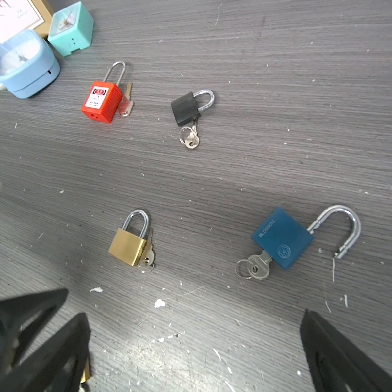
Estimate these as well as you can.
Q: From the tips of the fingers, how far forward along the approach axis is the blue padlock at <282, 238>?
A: 8.5 cm
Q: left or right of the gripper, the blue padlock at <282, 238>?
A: right
